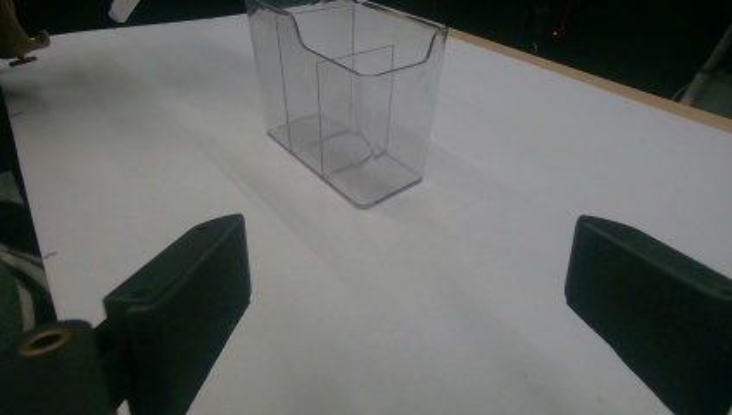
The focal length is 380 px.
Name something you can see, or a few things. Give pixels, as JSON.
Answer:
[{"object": "clear box", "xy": [349, 95]}]

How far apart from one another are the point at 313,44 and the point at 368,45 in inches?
1.51

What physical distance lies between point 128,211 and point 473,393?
215mm

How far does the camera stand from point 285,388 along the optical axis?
151 mm

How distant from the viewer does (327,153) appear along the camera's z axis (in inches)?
9.40

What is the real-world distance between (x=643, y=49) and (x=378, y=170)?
1921 millimetres

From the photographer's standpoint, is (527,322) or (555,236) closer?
(527,322)

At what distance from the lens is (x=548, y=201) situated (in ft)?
0.84

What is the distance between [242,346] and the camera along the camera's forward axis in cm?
16.4

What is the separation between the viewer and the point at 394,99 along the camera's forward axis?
0.669ft

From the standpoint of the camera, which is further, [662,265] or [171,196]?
[171,196]

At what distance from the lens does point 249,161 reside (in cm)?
27.5

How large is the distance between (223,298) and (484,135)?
28.8 centimetres

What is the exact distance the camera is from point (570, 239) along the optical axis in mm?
229

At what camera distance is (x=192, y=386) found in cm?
6.9

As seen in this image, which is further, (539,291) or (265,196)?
(265,196)

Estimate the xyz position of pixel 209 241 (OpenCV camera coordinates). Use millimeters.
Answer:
(-33, 7, 79)

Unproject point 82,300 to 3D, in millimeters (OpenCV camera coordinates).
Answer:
(-135, 44, 178)
